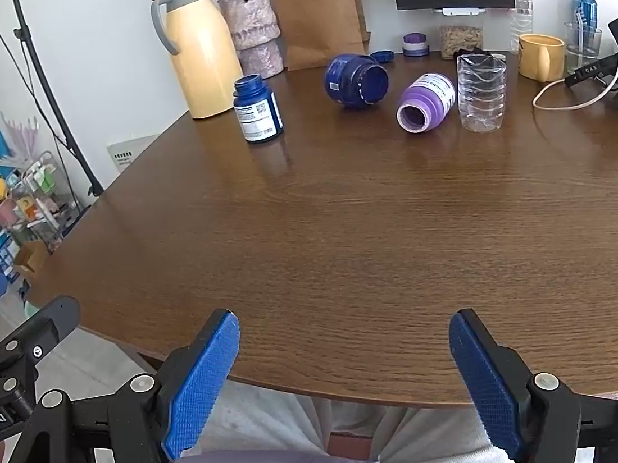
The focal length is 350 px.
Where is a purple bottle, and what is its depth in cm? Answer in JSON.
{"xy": [426, 101], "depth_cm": 40.6}
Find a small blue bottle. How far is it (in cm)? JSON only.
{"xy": [258, 110], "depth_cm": 47.6}
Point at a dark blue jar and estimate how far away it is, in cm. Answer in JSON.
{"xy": [356, 80], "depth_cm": 48.1}
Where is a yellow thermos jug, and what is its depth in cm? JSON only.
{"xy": [200, 47], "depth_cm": 57.6}
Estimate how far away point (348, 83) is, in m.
0.49
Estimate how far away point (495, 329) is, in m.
0.22
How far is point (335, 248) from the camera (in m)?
0.32
